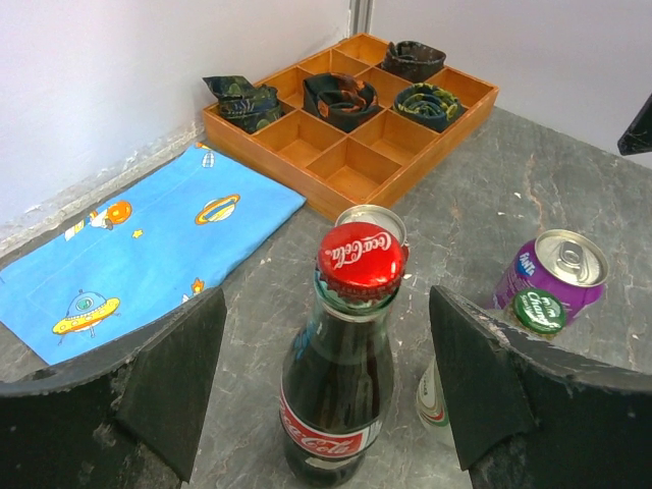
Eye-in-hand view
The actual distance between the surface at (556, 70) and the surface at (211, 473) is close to 70 cm.
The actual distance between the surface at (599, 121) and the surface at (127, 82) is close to 67 cm.
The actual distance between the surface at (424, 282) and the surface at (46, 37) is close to 42 cm.
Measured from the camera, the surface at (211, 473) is 29 cm away.
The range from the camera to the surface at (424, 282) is 41 cm.
